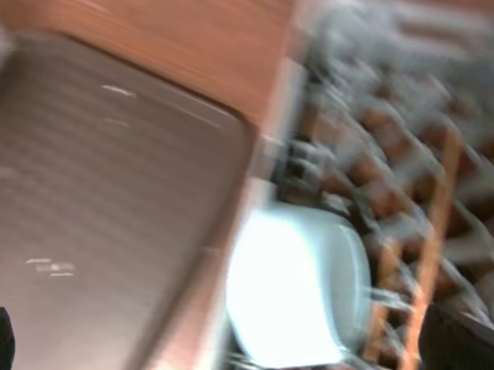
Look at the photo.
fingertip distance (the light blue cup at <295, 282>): 15.8 centimeters.
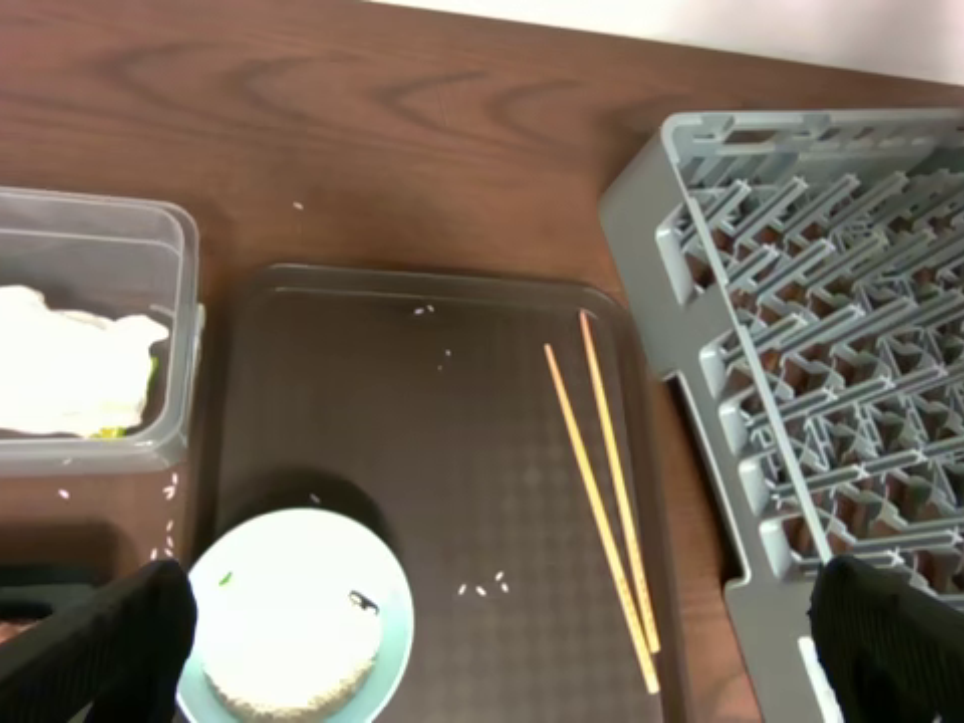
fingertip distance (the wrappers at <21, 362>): 35.7 centimeters.
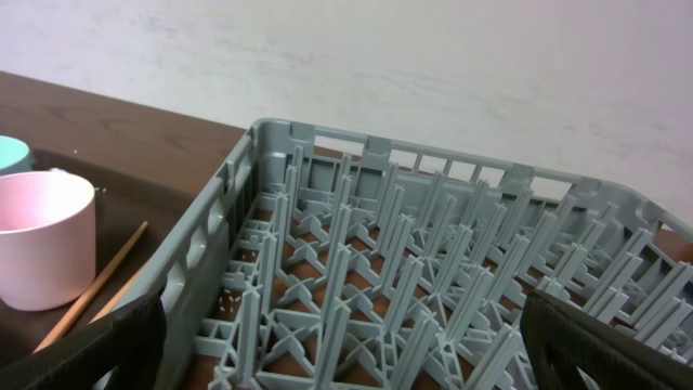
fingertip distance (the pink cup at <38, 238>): 23.3 centimeters.
